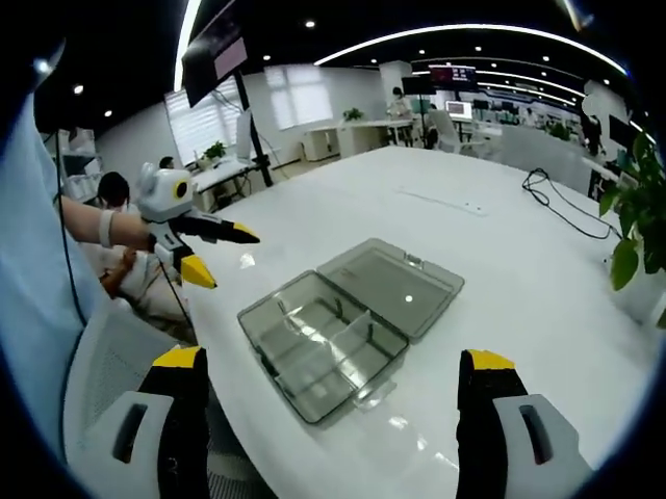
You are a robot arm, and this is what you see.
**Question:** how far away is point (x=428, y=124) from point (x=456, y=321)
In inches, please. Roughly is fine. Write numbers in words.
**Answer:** one hundred fifty-six inches

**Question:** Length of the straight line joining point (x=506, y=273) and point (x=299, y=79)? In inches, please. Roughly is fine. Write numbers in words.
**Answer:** two hundred nineteen inches

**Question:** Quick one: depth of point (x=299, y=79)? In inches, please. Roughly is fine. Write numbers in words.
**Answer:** one hundred fifty-three inches

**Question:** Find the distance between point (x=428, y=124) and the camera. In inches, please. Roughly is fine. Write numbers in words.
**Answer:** one hundred twenty inches

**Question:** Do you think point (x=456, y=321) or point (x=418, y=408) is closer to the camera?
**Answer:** point (x=418, y=408)

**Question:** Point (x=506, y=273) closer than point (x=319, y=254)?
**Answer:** yes

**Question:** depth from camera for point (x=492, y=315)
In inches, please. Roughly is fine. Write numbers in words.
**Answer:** nine inches

